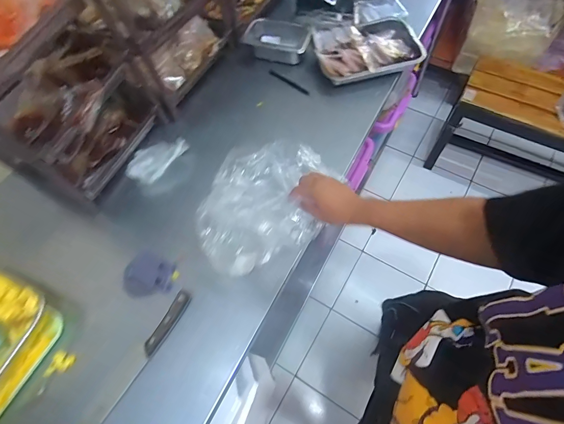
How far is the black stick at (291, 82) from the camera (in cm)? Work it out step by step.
Opposite edges: (269, 70), (309, 94)
Physical size ~ 11.8 cm
Apparent size = sqrt((309 - 269)**2 + (94 - 70)**2) = 47 px
Focal length ~ 330 px
Depth = focal length * physical size / apparent size = 330 * 11.8 / 47 = 82.9 cm
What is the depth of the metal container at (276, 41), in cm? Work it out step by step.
Opposite edges: (242, 35), (307, 46)
Physical size ~ 17.1 cm
Apparent size = sqrt((307 - 242)**2 + (46 - 35)**2) = 66 px
Depth = focal length * physical size / apparent size = 330 * 17.1 / 66 = 85.5 cm
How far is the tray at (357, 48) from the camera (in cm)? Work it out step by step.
Opposite edges: (317, 61), (421, 43)
Physical size ~ 26.0 cm
Apparent size = sqrt((421 - 317)**2 + (61 - 43)**2) = 106 px
Depth = focal length * physical size / apparent size = 330 * 26.0 / 106 = 80.9 cm
